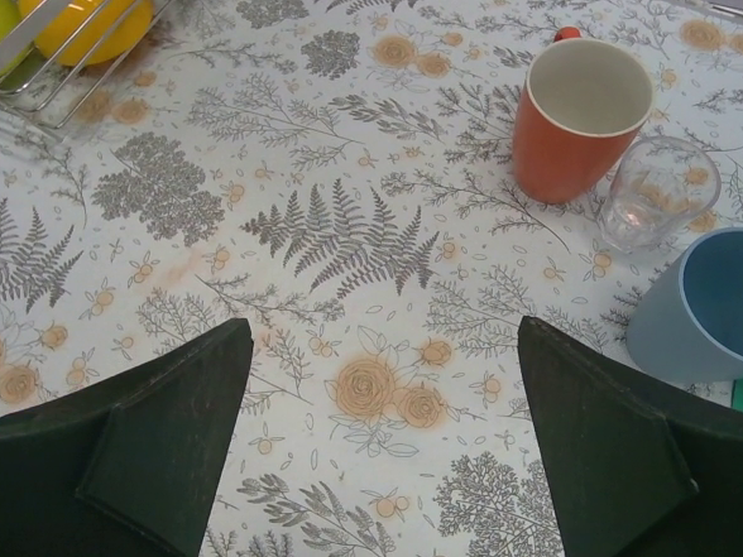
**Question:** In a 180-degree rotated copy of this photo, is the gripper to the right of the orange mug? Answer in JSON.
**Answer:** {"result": "yes"}

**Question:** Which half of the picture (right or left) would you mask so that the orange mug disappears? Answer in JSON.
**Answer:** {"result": "right"}

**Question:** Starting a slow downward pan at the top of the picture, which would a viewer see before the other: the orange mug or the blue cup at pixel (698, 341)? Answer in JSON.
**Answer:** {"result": "the orange mug"}

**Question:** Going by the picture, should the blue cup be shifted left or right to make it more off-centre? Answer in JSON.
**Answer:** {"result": "right"}

